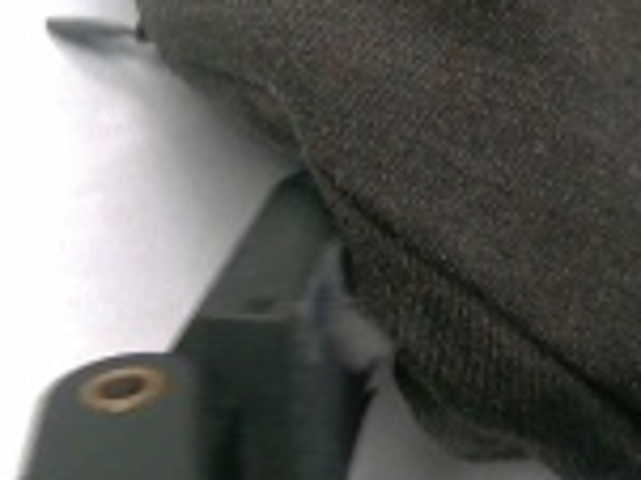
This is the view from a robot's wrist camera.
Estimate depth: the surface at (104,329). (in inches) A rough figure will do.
5 inches.
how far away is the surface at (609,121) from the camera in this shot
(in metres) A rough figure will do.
0.09 metres.
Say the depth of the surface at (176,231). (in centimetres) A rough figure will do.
14 centimetres.
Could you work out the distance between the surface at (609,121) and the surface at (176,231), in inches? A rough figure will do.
3 inches.
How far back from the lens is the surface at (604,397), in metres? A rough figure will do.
0.09 metres.
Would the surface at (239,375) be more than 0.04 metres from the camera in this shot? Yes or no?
Yes.
